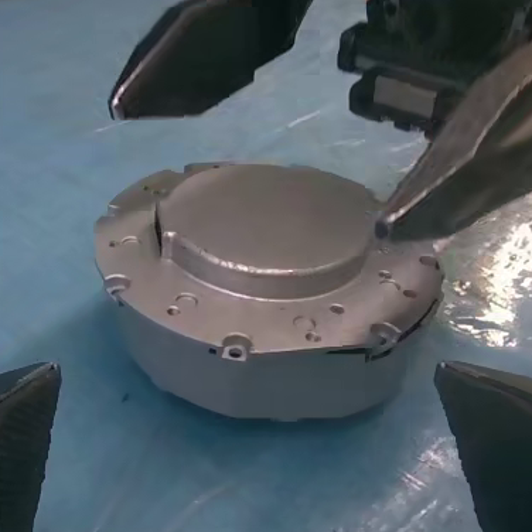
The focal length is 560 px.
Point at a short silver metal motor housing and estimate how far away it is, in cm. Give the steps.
Pixel: (266, 306)
Edge pixels: (103, 282), (438, 302)
Apparent span = √((438 − 103)² + (302 − 282)²) = 336 px
Real span ≈ 8.0 cm
Distance from the camera = focal length × real span ÷ apparent span = 560 × 8.0 ÷ 336 = 13.3 cm
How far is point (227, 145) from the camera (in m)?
0.287
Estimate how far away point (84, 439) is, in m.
0.150
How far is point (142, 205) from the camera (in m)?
0.159
